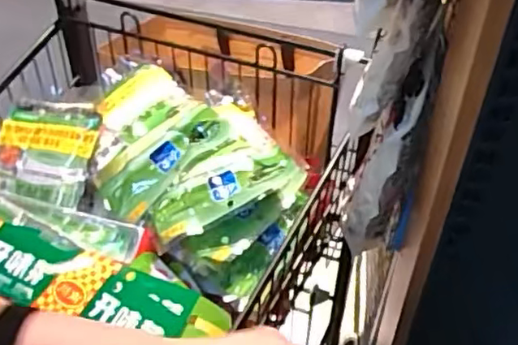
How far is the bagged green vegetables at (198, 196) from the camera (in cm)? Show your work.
Edge pixels: (98, 103), (277, 249)
Real size ≈ 27.0 cm
Size in pixels = √((277 - 98)² + (249 - 103)²) = 231 px
Focal length ≈ 580 px
Distance from the camera = focal length × real size / size in pixels = 580 × 27.0 / 231 = 67.8 cm
